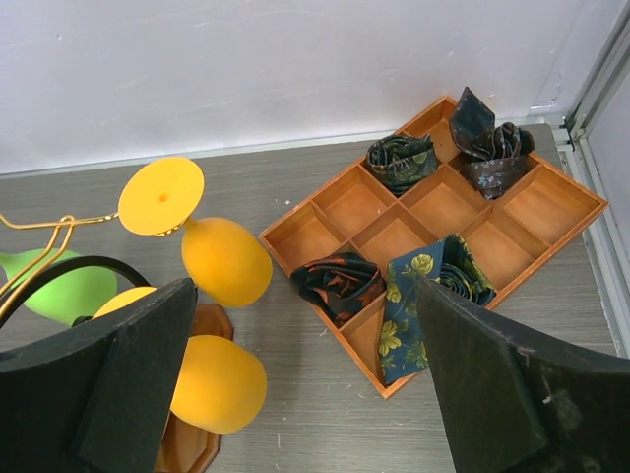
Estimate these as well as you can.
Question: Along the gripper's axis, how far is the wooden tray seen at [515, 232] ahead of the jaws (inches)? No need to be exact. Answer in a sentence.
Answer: Along where the gripper points, the separation between its tips and the wooden tray seen at [515, 232] is 9 in.

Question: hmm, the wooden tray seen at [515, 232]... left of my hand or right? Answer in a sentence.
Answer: Measured against the claw, the wooden tray seen at [515, 232] lies right.

